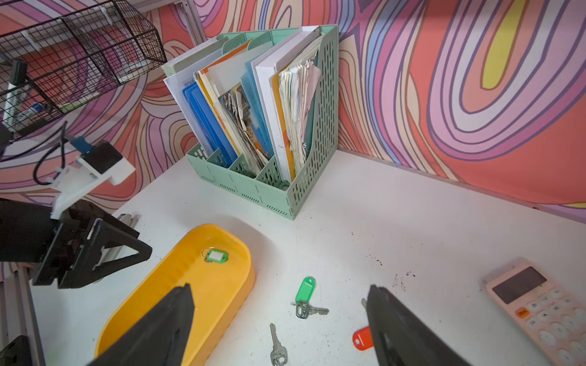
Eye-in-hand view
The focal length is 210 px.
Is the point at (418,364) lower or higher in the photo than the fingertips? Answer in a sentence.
The point at (418,364) is lower in the photo.
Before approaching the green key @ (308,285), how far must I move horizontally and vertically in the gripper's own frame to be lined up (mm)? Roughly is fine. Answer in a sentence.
Shift 42 millimetres to the right and 227 millimetres down.
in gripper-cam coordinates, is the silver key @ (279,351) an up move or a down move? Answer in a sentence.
It's down.
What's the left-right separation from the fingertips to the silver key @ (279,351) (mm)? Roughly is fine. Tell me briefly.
Looks like 6 millimetres to the left.
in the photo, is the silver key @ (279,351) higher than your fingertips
No.
